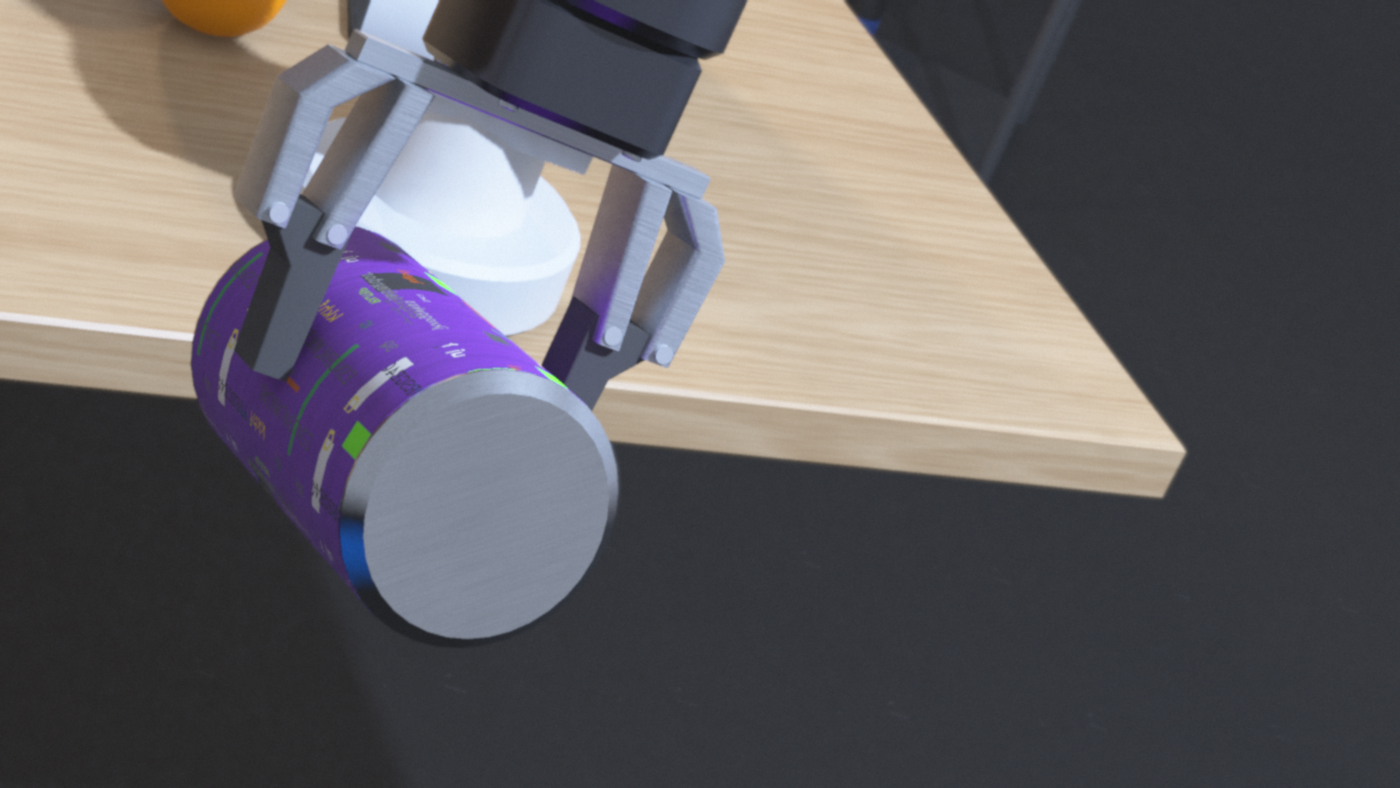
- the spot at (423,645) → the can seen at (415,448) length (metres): 1.50
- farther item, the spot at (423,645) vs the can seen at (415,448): spot at (423,645)
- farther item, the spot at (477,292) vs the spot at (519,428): spot at (477,292)
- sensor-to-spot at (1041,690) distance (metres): 2.40
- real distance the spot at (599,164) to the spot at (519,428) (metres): 0.78
